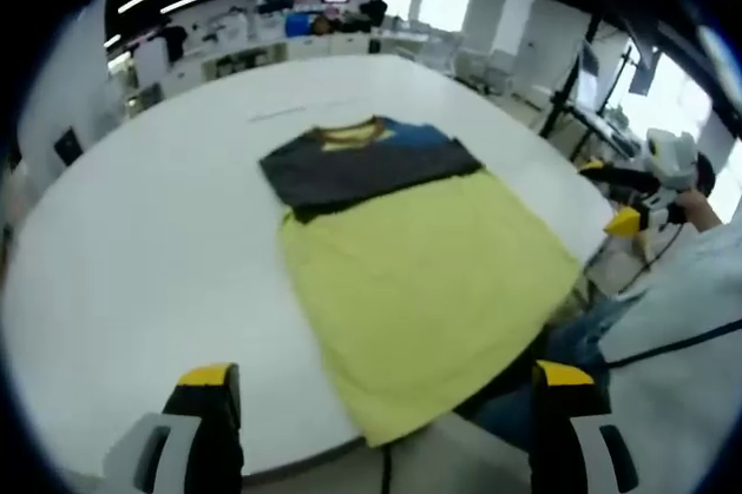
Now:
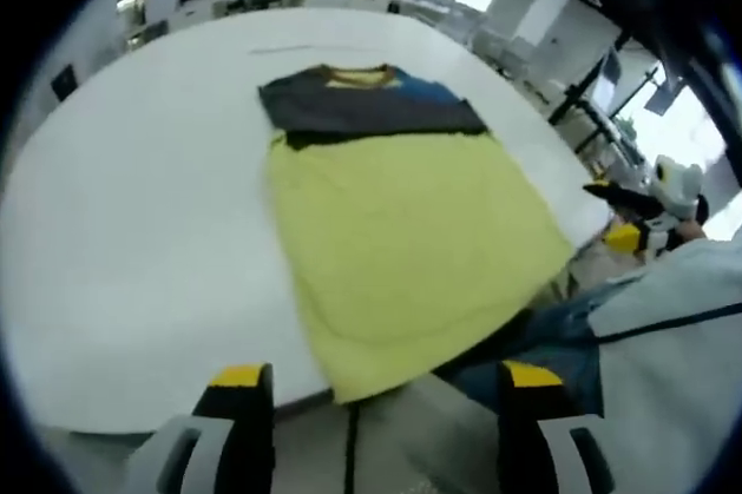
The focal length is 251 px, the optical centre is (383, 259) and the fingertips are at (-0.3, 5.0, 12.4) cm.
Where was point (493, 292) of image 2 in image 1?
[505, 326]
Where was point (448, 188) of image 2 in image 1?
[451, 236]
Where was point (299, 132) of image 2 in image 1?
[305, 206]
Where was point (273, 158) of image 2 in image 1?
[283, 235]
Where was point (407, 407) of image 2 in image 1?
[434, 447]
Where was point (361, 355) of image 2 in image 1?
[387, 403]
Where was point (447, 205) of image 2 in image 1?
[452, 254]
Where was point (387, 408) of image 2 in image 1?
[416, 450]
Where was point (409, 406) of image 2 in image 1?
[436, 445]
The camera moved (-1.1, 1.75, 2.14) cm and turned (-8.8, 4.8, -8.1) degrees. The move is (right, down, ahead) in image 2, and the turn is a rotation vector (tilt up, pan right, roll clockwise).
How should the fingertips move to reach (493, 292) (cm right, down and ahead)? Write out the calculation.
In image 1: (505, 326)
Lens distortion: too large to triangulate
Depth ≈ 22.6 cm
Right of the camera ≈ 10.7 cm
Down from the camera ≈ 3.2 cm
Offset = (right, down, depth) - fingertips = (10.7, 3.2, 22.6) - (-0.3, 5.0, 12.4) = (11.0, -1.8, 10.2) cm
Is that point where the fingertips would close? no
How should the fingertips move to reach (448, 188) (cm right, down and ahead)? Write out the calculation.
In image 1: (451, 236)
Lens distortion: too large to triangulate
Depth ≈ 26.8 cm
Right of the camera ≈ 7.3 cm
Down from the camera ≈ -8.1 cm
Offset = (right, down, depth) - fingertips = (7.3, -8.1, 26.8) - (-0.3, 5.0, 12.4) = (7.6, -13.1, 14.4) cm
Is that point where the fingertips would close? no
